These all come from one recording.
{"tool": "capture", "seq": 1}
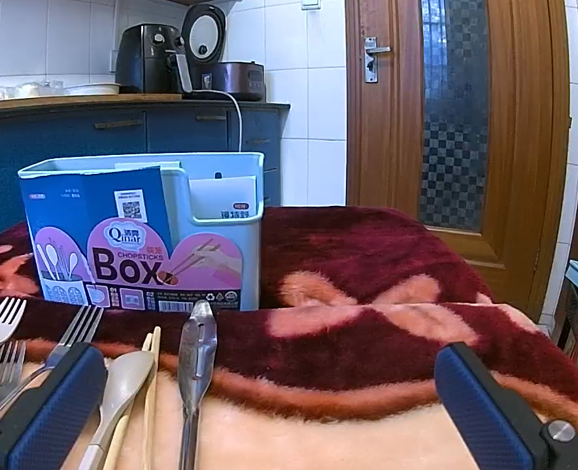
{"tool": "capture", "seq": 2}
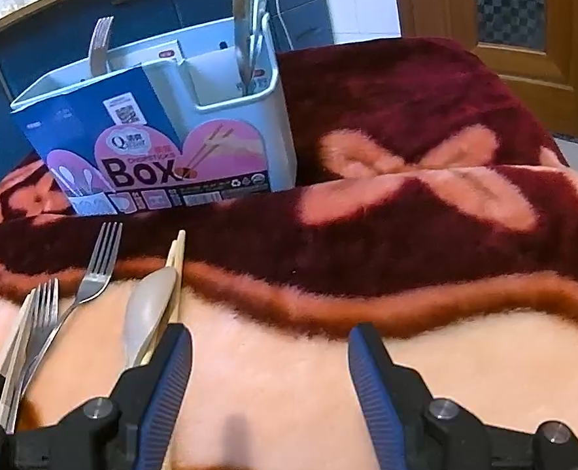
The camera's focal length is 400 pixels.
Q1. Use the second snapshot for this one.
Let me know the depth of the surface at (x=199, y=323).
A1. About 19.1 cm.

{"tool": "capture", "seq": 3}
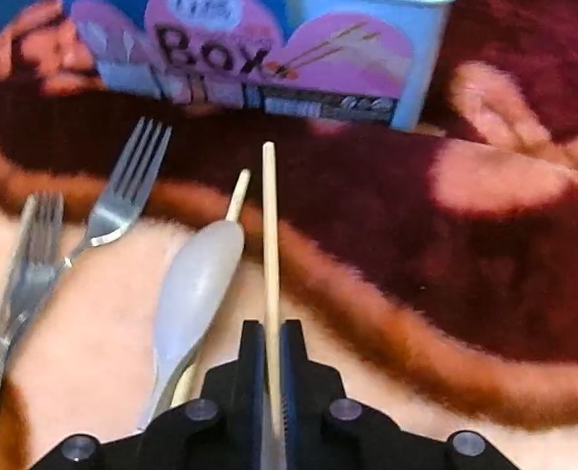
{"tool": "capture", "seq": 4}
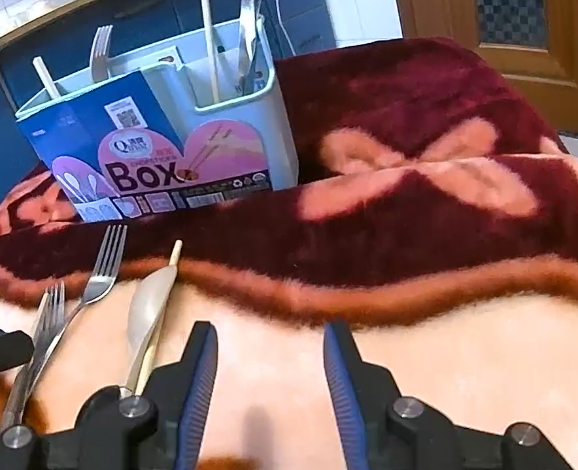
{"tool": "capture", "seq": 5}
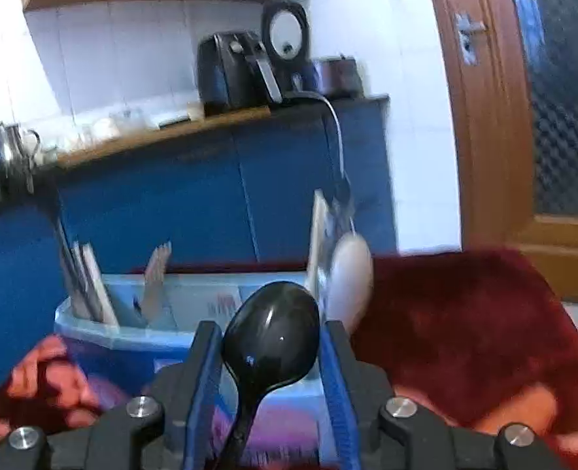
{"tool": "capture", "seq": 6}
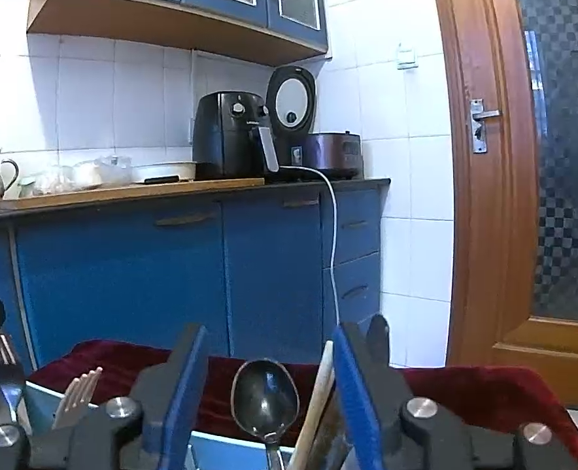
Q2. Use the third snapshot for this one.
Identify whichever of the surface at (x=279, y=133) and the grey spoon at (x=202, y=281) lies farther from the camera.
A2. The surface at (x=279, y=133), by depth.

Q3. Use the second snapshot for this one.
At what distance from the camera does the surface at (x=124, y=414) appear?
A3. Maybe 7.1 cm.

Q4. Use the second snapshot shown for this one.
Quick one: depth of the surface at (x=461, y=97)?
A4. Roughly 31.4 cm from the viewpoint.

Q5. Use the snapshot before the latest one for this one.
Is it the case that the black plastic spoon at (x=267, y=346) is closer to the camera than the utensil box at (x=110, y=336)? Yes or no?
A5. yes

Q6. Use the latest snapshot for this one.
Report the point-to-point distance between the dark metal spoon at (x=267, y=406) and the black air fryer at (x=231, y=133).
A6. Roughly 108.9 cm in a straight line.

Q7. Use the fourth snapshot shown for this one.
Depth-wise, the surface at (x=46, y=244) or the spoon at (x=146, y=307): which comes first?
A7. The spoon at (x=146, y=307).

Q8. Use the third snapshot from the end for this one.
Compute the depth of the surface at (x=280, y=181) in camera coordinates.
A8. Its depth is about 27.3 cm.

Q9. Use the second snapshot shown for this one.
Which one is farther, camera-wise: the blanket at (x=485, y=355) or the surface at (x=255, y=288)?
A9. I think the surface at (x=255, y=288).

